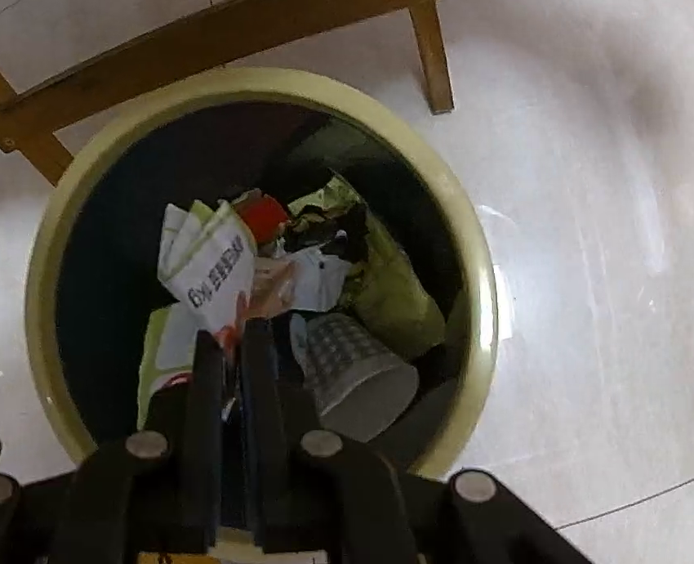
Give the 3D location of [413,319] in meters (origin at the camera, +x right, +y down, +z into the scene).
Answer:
(0.044, 0.024, 0.324)

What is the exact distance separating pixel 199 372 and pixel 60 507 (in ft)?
0.13

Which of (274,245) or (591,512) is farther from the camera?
(591,512)

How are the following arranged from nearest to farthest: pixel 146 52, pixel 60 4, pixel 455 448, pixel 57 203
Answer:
pixel 455 448
pixel 57 203
pixel 146 52
pixel 60 4

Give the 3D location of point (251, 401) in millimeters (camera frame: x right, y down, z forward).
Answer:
(-18, 23, 94)

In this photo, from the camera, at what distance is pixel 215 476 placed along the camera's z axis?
7.8 centimetres

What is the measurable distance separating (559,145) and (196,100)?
0.35 metres

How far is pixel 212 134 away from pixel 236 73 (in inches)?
2.35

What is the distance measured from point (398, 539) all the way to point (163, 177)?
0.898 ft

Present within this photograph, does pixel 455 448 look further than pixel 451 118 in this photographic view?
No

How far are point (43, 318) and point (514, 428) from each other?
1.317ft

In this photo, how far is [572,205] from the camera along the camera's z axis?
43.1 centimetres

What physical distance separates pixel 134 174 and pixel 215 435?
0.23 meters

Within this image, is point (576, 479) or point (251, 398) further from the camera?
point (576, 479)

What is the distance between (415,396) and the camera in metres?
0.31

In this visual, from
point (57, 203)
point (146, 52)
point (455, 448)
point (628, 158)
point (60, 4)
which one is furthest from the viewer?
point (60, 4)

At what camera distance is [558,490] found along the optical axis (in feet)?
1.43

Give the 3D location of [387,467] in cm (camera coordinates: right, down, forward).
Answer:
(0.8, 3.1, 8.1)

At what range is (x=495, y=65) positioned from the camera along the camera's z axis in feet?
1.44

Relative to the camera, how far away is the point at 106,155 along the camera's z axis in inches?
9.10

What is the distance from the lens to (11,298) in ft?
1.73

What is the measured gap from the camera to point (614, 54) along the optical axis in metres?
0.42

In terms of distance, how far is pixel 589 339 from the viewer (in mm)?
430
